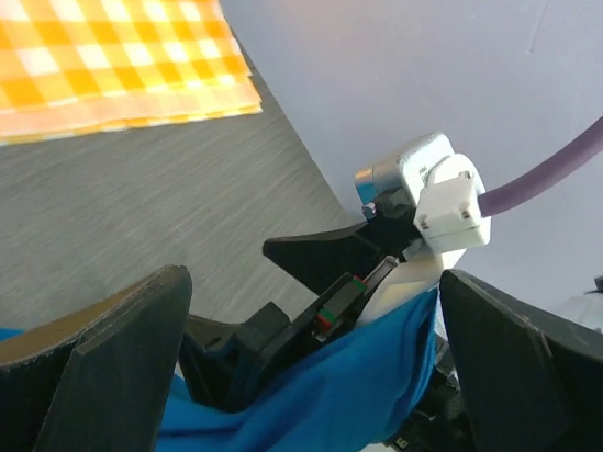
> Tell me how much farther the gripper must advance to line up with the orange-and-white checked cloth seen at <87, 46>.
Approx. 318 millimetres.
> Relative to my fingertips, how far to the side is the blue cloth seen at <343, 398>?
Right by 10 millimetres.
> Which way is the orange-and-white checked cloth seen at <87, 46> from the gripper, left or right?
Left.
